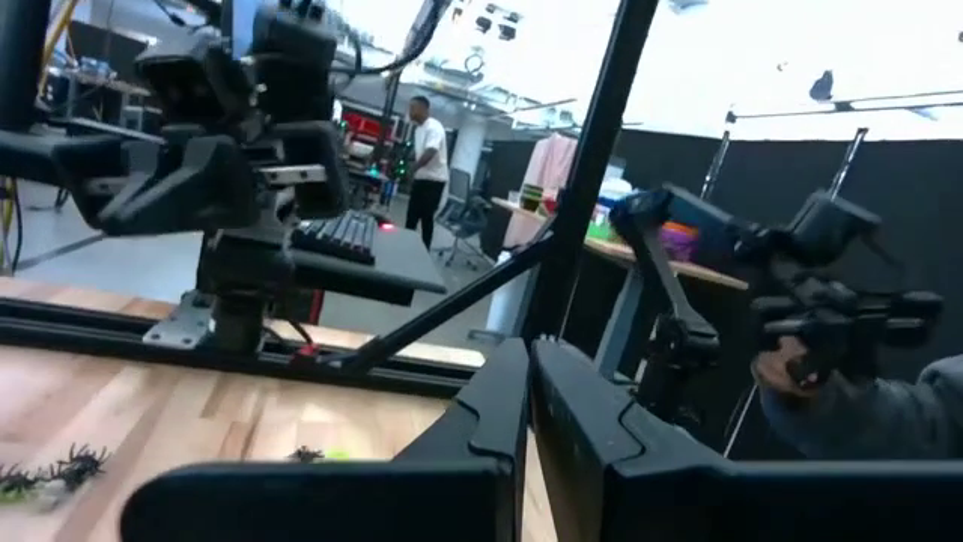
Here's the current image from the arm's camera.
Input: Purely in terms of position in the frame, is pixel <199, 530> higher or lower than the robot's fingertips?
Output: Lower
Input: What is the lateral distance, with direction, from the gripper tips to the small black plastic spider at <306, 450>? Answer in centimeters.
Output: Left: 17.2 cm
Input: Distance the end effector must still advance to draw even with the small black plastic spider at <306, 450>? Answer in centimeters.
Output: About 25.9 cm
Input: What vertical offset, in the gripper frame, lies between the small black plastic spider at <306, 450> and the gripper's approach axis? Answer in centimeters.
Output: Down: 24.2 cm
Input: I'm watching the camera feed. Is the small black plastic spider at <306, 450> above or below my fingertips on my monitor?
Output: Below
